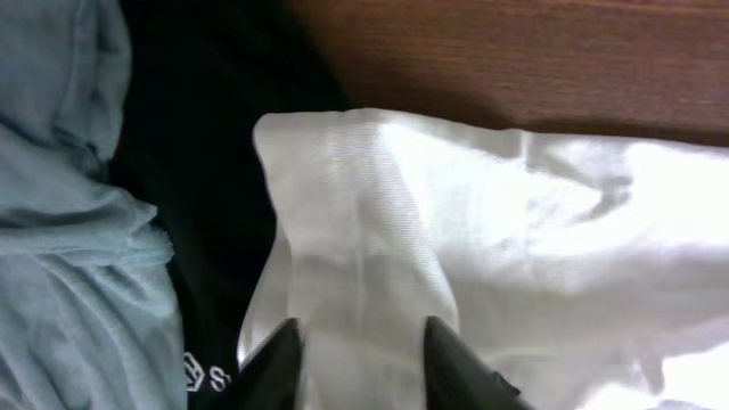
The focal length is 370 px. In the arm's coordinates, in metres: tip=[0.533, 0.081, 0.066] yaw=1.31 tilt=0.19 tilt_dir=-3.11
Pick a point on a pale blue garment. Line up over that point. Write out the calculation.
Pale blue garment: at (92, 326)
Going straight down, the gripper lands at: (365, 301)
Offset right in the image ≈ -0.109 m
Offset up in the image ≈ -0.028 m
Image right, in the arm's axes = (cos(yaw), sin(yaw)) = (cos(1.31), sin(1.31)) = (0.258, 0.966)
Image up, in the arm's axes = (-sin(yaw), cos(yaw)) = (-0.966, 0.258)
Move = offset right · image right + offset up · image up = -0.109 · (0.258, 0.966) + (-0.028) · (-0.966, 0.258) = (-0.001, -0.113) m
New position = tip + move = (0.533, 0.081) + (-0.001, -0.113) = (0.532, -0.032) m
Length of the move = √((-0.001)² + (-0.113)²) = 0.113 m
Lined up to begin with (within 0.02 m)? 0.113 ≥ 0.02, so no
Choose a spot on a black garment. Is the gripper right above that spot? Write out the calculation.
Black garment: at (229, 67)
Going straight down, the gripper lands at: (365, 301)
Offset right in the image ≈ -0.051 m
Offset up in the image ≈ 0.069 m
Image right, in the arm's axes = (cos(yaw), sin(yaw)) = (cos(1.31), sin(1.31)) = (0.258, 0.966)
Image up, in the arm's axes = (-sin(yaw), cos(yaw)) = (-0.966, 0.258)
Move = offset right · image right + offset up · image up = -0.051 · (0.258, 0.966) + 0.069 · (-0.966, 0.258) = (-0.080, -0.031) m
New position = tip + move = (0.533, 0.081) + (-0.080, -0.031) = (0.453, 0.050) m
Length of the move = √((-0.080)² + (-0.031)²) = 0.086 m
Lined up (within 0.02 m)? 0.086 ≥ 0.02, so no
